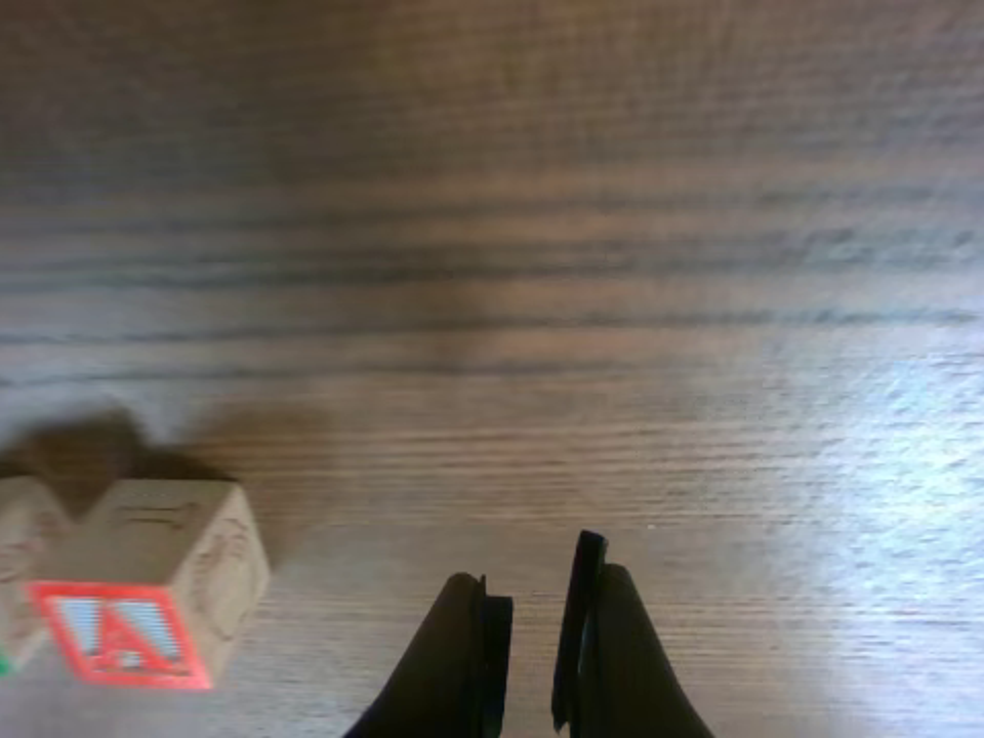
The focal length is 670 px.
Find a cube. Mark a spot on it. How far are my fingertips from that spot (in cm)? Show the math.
Where the fingertips would meet: at (492, 611), depth ~ 9.5 cm
Cube: at (146, 591), depth ~ 12.2 cm
Forward = object depth - fingertip depth = 12.2 - 9.5 = 2.7 cm
Right of the fingertips ~ -6.4 cm
Down from the fingertips ~ 0.7 cm
Total distance = sqrt(forward**2 + right**2 + down**2) = sqrt(2.7**2 + (-6.4)**2 + 0.7**2) = 7.0 cm
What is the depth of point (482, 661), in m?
0.074
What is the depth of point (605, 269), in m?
0.115
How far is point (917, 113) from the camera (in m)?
0.097
